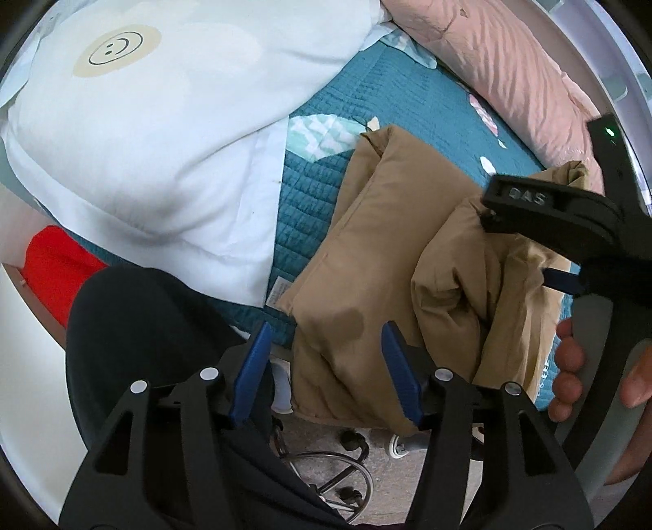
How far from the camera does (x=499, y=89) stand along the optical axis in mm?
324

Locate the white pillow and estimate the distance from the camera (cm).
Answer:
[154,133], 13.6 cm

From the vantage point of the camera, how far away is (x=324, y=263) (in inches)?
6.39

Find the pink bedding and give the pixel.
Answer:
(509, 69)

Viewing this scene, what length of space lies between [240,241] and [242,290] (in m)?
0.038

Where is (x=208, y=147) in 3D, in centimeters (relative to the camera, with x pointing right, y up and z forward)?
(-9.2, 9.0, 16.5)

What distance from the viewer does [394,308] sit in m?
0.160

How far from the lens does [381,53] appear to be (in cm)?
32.8

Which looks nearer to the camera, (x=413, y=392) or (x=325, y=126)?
(x=413, y=392)

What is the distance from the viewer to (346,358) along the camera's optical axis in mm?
149

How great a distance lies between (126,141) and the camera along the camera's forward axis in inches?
4.84

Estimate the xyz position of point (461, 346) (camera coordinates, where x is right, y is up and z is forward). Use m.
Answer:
(0.087, -0.054, 0.140)

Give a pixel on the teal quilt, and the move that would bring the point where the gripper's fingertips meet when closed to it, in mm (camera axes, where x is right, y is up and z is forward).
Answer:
[309,195], offset (-16, 96, 92)

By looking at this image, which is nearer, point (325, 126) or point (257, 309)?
point (257, 309)

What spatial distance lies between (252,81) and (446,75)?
448 millimetres

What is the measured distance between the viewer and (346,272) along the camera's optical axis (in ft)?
0.525

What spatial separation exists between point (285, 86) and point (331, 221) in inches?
5.95

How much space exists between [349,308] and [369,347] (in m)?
0.029

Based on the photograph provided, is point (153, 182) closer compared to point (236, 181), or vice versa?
point (153, 182)

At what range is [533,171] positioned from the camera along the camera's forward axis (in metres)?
0.414

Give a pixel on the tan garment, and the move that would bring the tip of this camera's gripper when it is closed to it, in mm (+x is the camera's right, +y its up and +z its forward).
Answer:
(379, 244), offset (36, 48, 38)
